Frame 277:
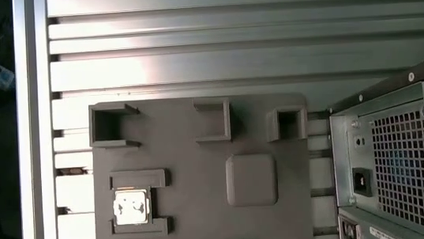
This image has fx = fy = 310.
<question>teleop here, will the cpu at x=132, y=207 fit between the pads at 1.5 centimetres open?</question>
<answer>no</answer>
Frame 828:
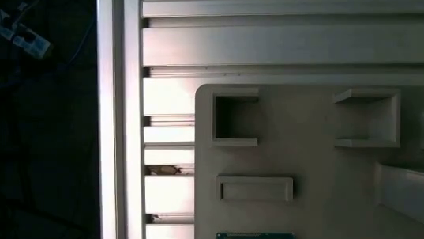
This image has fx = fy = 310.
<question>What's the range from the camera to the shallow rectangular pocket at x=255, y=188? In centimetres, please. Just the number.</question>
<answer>23.6</answer>
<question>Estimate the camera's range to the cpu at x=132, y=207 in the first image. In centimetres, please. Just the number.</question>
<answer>30.0</answer>
